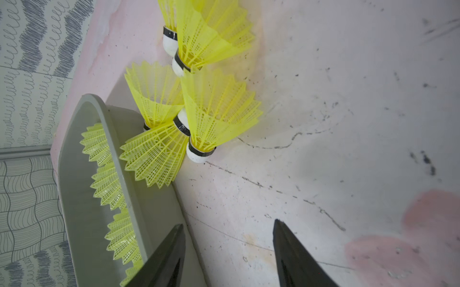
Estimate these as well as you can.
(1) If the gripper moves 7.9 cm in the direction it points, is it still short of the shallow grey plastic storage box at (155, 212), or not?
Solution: No
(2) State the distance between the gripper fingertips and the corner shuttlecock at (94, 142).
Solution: Approx. 21.9 cm
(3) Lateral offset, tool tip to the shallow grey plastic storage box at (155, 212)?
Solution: Left: 7.2 cm
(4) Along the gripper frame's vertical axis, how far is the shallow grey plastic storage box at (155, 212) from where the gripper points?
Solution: Down: 4.3 cm
